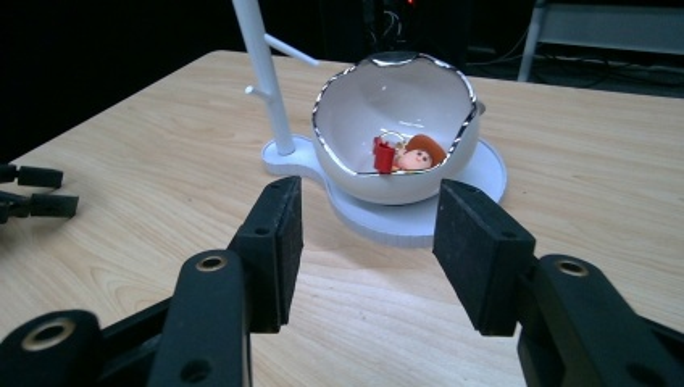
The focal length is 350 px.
Input: For this image, determine the depth of the white eggshell-shaped bowl located at (392, 128).
Output: 35.0 centimeters.
Input: Which object lies further away from the lens, point (163, 95) or the upright post located at (263, 73)?
Output: Point (163, 95).
Input: Say which is more distant from the camera: point (449, 73) or point (168, 100).
Output: Point (168, 100).
Input: Please tell me the depth of point (207, 178) as seen from the camera.
Output: 40.3 centimeters.
Input: Please report the distance between the lens and point (47, 266).
Output: 33.5 centimeters.
Input: What depth would a depth sensor at the camera report for point (650, 257)?
Output: 25.4 centimeters.
Input: How far back from the lens is point (536, 347)?
Output: 6.8 centimeters.
